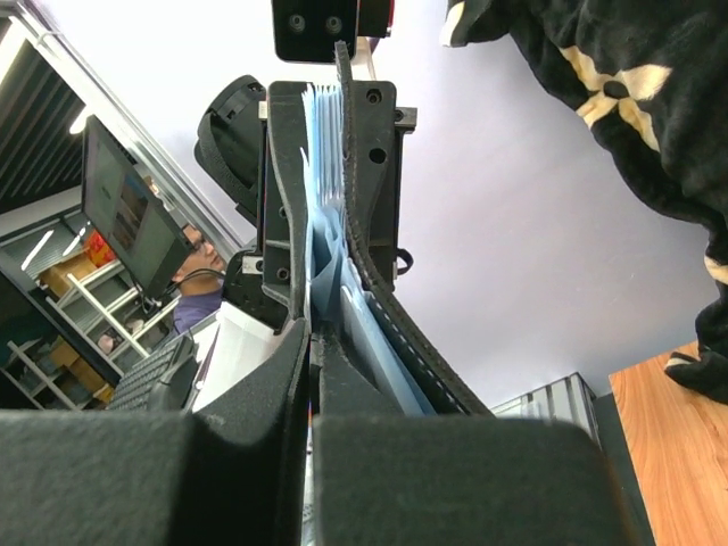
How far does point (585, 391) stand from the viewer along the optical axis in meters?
0.70

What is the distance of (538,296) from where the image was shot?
26.83 inches

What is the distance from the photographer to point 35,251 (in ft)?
13.27

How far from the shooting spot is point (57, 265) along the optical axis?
3.98 m

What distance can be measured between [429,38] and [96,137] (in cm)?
42.2

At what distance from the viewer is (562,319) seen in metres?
0.69

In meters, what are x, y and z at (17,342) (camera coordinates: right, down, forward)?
(-2.941, 0.593, 3.954)

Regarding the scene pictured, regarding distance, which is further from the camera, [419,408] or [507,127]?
[507,127]

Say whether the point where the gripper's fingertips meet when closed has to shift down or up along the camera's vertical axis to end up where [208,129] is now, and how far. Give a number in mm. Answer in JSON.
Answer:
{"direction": "up", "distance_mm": 112}

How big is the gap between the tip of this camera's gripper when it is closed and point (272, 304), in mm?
226

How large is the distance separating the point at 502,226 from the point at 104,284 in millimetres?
4286

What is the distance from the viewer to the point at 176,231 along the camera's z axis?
1.942 feet

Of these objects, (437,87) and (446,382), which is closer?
(446,382)

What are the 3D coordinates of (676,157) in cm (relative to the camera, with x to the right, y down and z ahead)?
(28.2, -10.5, 45.6)

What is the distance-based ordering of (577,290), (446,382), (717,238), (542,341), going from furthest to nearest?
(542,341) → (577,290) → (717,238) → (446,382)

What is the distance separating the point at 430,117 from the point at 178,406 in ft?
1.53

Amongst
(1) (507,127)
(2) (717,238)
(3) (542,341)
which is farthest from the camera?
(3) (542,341)

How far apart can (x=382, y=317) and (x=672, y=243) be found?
0.61 m

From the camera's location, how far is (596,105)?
1.653 feet

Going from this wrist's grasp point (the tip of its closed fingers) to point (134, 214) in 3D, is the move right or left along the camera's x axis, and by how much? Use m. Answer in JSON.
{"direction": "left", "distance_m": 0.299}

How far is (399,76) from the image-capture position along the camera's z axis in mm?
603

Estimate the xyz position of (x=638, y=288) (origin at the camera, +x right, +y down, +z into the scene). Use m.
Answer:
(0.348, 0.019, 0.641)

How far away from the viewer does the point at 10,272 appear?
3886mm

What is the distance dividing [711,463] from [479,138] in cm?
41.6

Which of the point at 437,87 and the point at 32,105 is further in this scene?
the point at 32,105

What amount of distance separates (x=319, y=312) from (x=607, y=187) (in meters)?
0.56

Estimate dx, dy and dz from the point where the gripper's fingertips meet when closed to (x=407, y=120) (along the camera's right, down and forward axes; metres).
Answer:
(0.037, -0.096, 0.101)
